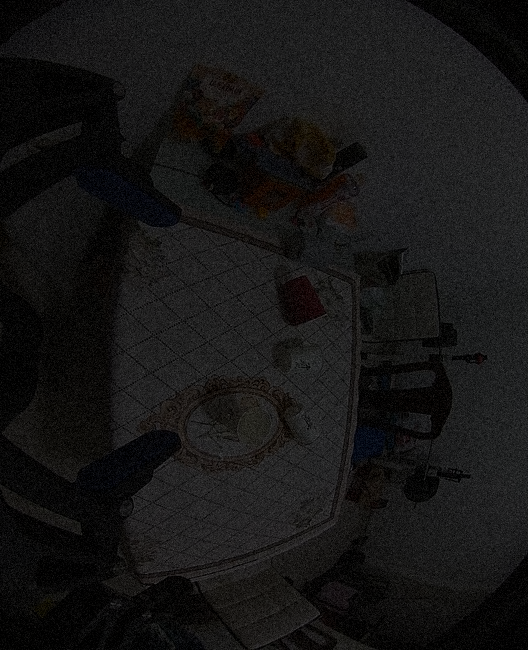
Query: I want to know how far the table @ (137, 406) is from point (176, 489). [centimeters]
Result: Approximately 19.6 cm.
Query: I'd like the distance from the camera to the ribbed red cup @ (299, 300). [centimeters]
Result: Approximately 56.4 cm.
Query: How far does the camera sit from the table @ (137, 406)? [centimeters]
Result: Approximately 40.0 cm.
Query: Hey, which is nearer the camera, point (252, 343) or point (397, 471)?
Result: Point (252, 343).
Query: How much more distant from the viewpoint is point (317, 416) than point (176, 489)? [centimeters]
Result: Approximately 22.9 cm.
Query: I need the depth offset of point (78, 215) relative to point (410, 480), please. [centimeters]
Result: Approximately -105.4 cm.
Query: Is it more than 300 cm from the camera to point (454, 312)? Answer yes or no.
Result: No.
